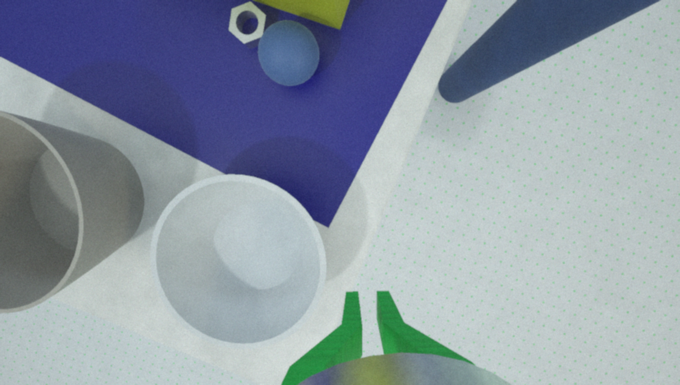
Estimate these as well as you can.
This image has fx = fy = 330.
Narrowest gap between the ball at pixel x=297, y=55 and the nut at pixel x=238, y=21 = 0.6 cm
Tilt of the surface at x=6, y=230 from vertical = 11 deg
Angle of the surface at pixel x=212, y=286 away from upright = 33 deg
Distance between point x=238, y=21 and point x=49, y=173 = 20.6 cm
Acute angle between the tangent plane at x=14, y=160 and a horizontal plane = 78 deg
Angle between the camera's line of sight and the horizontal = 82 deg
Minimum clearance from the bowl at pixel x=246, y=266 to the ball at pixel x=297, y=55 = 7.0 cm
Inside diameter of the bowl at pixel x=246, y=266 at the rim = 11.6 cm
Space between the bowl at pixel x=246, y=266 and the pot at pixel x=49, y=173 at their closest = 3.0 cm
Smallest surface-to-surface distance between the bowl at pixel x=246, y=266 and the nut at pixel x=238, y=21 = 10.0 cm
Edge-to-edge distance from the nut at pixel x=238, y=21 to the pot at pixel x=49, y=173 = 12.9 cm
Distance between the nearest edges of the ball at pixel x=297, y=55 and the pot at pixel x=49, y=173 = 13.1 cm
